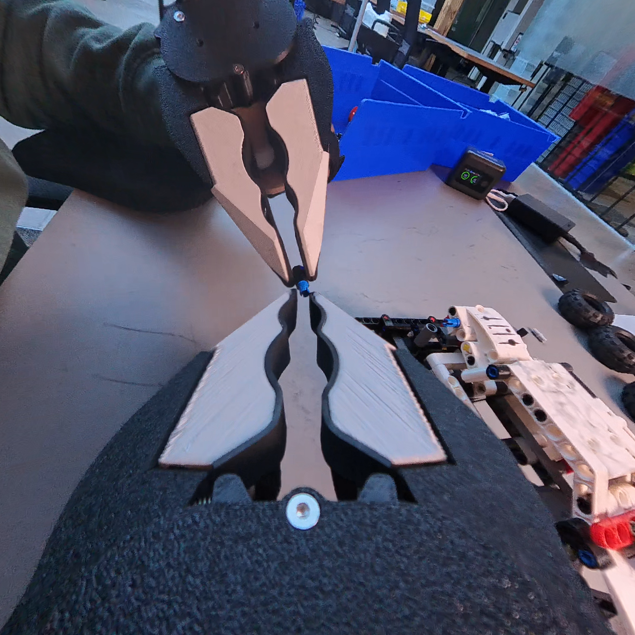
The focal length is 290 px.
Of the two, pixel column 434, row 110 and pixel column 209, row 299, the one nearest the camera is pixel column 209, row 299.
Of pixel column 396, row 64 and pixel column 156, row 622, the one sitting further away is pixel column 396, row 64.
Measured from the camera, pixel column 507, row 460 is 65 mm away.
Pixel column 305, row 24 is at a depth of 158 mm.
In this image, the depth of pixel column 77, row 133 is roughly 266 mm.
